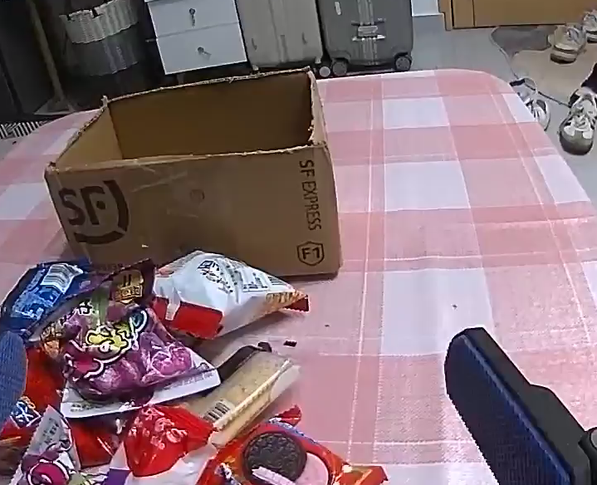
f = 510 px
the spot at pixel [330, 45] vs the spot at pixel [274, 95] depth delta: 1662 millimeters
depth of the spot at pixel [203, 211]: 400 millimeters
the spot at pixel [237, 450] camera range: 274 millimeters
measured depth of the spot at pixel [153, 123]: 544 millimeters
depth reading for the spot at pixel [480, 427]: 97 millimeters
